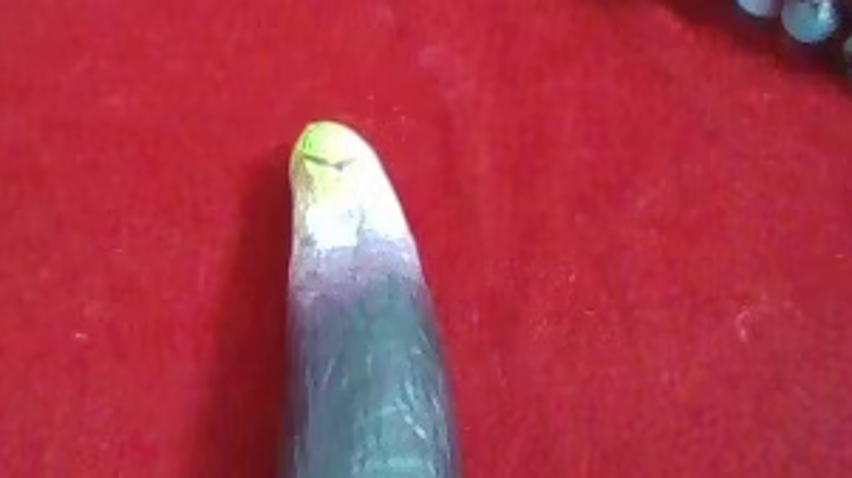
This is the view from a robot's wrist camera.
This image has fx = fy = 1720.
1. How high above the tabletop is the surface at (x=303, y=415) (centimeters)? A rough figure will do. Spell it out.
Three centimetres
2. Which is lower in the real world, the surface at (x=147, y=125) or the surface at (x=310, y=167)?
The surface at (x=147, y=125)
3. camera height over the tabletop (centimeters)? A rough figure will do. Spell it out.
Thirty-eight centimetres
